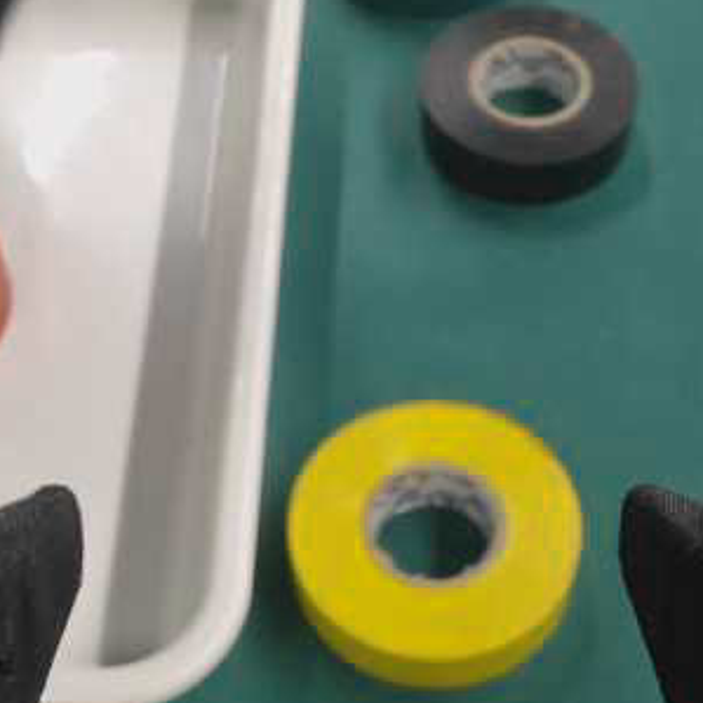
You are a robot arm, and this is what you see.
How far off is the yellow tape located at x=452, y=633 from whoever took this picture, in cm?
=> It's roughly 36.6 cm from the lens.
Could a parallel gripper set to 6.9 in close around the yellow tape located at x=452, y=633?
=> Yes
